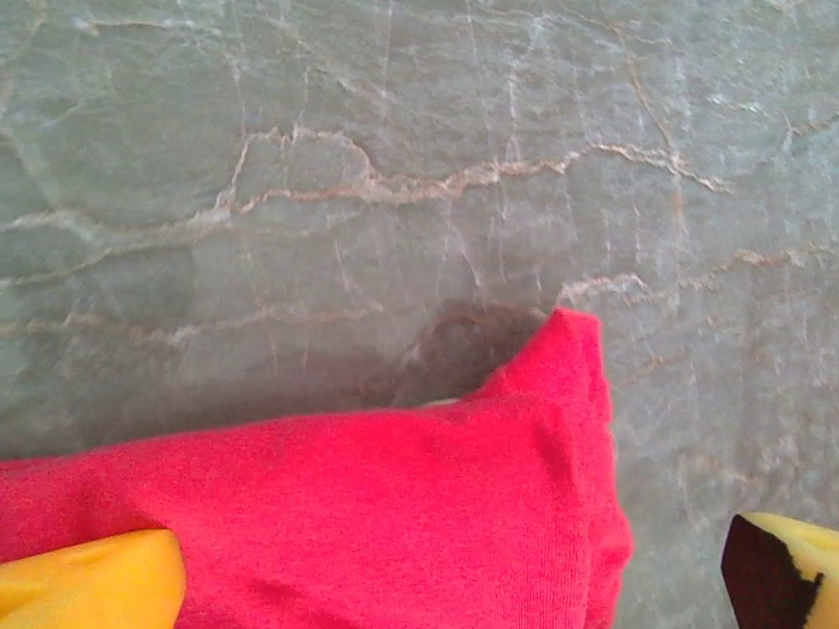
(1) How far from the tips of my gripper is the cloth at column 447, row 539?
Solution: 1.3 centimeters
